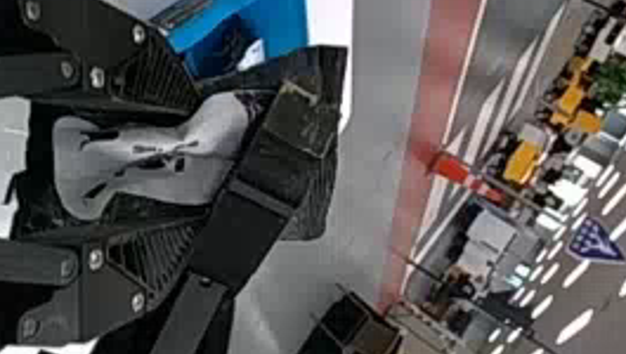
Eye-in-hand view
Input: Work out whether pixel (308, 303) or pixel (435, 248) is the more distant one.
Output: pixel (435, 248)
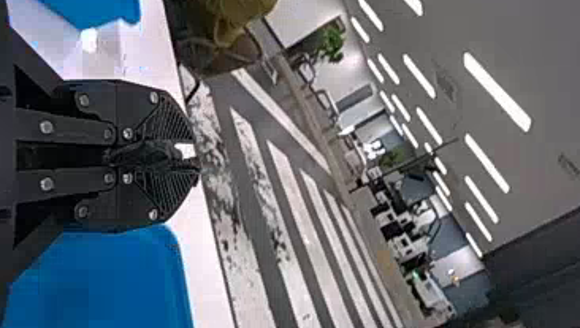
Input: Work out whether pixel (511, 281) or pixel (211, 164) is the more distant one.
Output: pixel (211, 164)
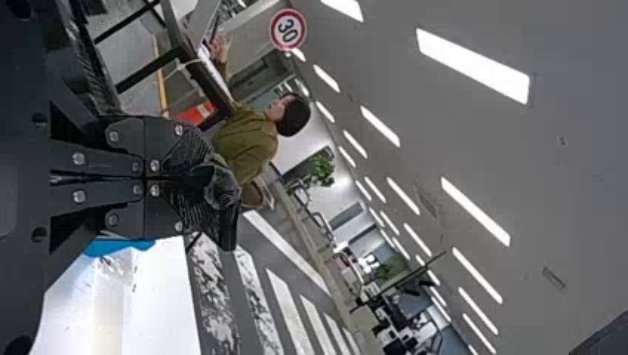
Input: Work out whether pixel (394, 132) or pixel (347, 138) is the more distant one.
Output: pixel (347, 138)
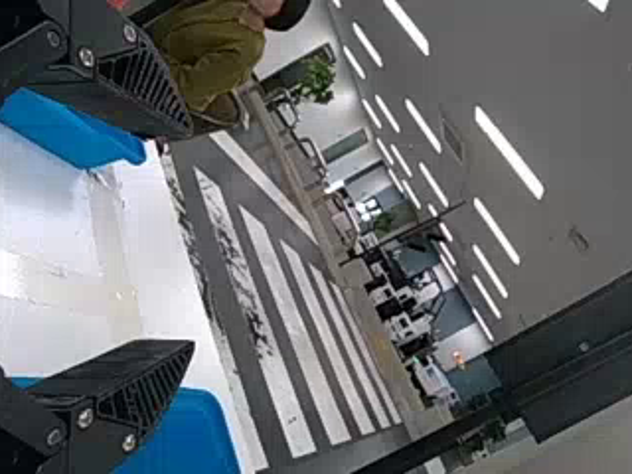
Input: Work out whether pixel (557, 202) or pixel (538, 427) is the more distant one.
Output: pixel (557, 202)
